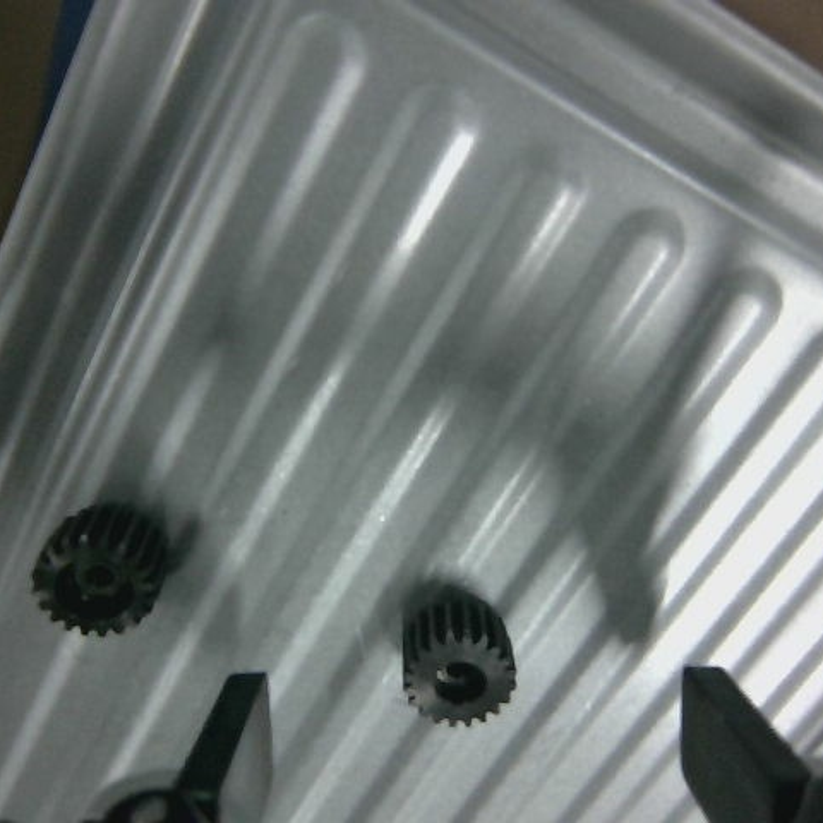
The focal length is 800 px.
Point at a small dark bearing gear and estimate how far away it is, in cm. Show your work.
Pixel: (98, 570)
Edge pixels: (67, 626), (138, 512)
Size in pixels = sqrt((138 - 67)^2 + (626 - 512)^2) = 134 px
Real size ≈ 2.3 cm
Depth = focal length * real size / size in pixels = 800 * 2.3 / 134 = 13.7 cm
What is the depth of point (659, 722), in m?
0.168
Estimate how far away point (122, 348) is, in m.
0.140
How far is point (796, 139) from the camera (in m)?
0.129
